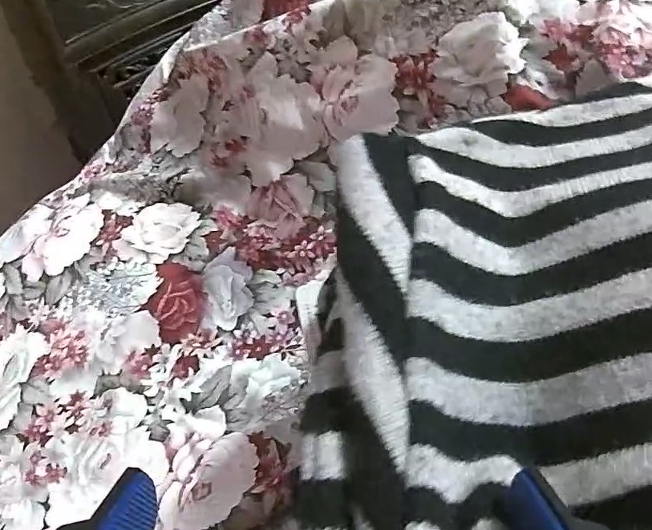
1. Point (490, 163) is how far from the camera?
~20.0 cm
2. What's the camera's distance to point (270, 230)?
~43.3 cm
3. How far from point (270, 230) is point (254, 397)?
~15.7 cm
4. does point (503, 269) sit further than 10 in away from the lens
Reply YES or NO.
NO
